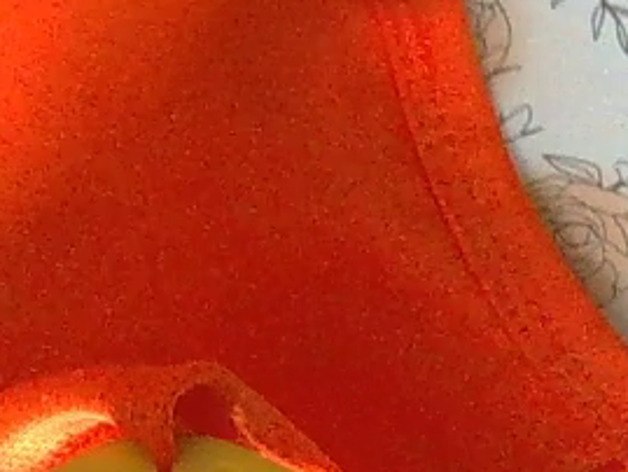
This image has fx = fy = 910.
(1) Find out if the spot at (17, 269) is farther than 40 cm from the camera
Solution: nope
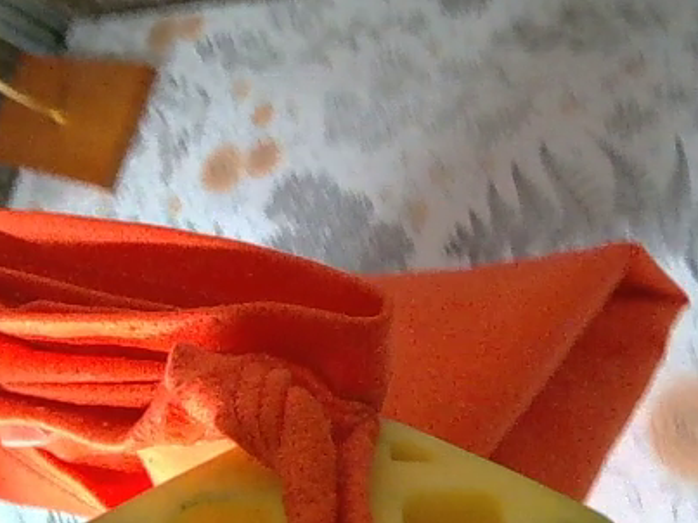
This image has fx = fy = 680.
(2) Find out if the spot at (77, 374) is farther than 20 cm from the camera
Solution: nope
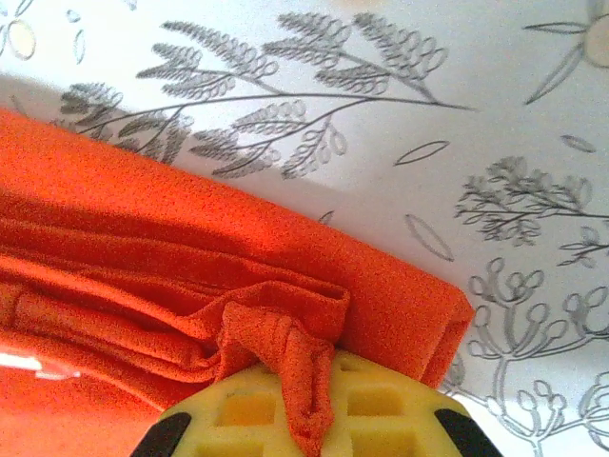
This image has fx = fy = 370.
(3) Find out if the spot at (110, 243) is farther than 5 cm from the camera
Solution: yep
